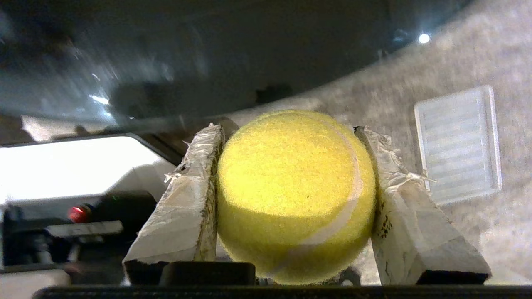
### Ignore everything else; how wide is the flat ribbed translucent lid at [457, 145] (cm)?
Roughly 19.4 cm.

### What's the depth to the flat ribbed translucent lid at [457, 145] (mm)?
Looks like 652 mm.

